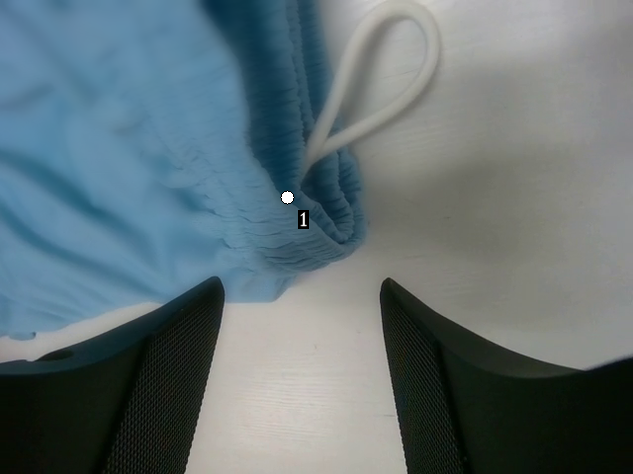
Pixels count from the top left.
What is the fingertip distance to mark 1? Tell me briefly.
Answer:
Distance is 0.043 m.
